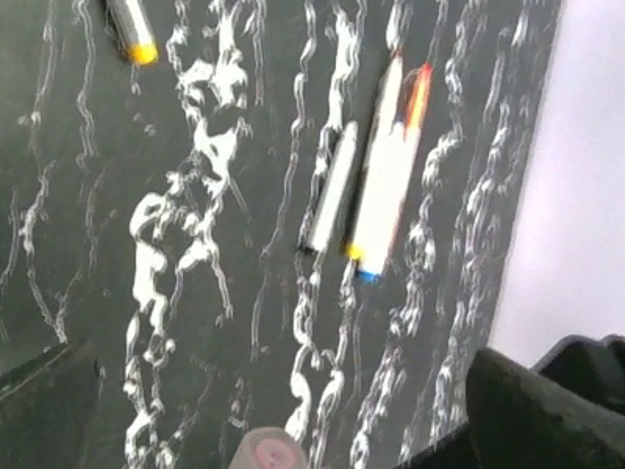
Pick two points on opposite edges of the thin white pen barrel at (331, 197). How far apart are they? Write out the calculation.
Physical size ≈ 8.1 cm
Endpoints: (314, 251), (356, 123)
Apparent size = √((356 − 314)² + (251 − 123)²) = 135 px
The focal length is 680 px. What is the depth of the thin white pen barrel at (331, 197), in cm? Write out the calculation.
Distance from the camera = focal length × physical size / apparent size = 680 × 8.1 / 135 = 40.8 cm
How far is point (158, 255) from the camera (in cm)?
30.5
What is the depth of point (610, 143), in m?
0.709
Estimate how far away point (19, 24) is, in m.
0.227
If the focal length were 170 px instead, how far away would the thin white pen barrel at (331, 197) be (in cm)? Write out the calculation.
Distance from the camera = focal length × physical size / apparent size = 170 × 8.1 / 135 = 10.2 cm
